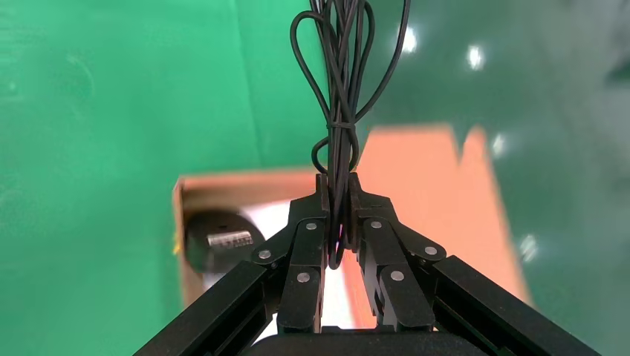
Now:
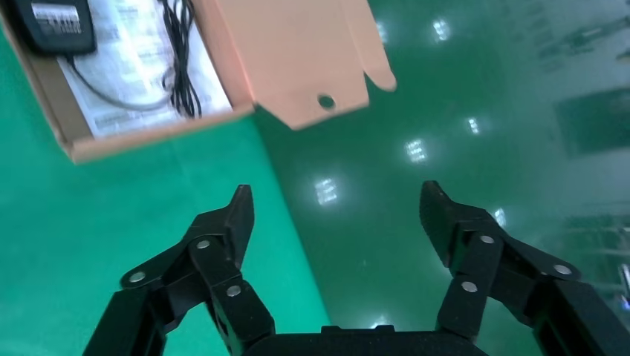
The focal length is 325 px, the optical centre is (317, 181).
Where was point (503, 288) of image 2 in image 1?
on the gripper
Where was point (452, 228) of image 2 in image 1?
on the gripper
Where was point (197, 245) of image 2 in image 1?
on the gripper
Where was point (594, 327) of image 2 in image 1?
on the gripper
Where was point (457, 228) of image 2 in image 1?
on the gripper
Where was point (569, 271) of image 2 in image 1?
on the gripper
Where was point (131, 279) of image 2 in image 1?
on the gripper
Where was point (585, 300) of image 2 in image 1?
on the gripper
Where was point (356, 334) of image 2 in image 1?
on the gripper
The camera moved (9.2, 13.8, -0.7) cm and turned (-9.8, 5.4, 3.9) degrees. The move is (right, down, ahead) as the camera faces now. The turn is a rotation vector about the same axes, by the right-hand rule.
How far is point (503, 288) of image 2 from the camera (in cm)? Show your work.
In image 1: it moves with the camera, so can't triangulate
Estimated depth ≈ 10.5 cm
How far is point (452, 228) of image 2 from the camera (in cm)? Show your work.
In image 1: it moves with the camera, so can't triangulate
Estimated depth ≈ 12.0 cm
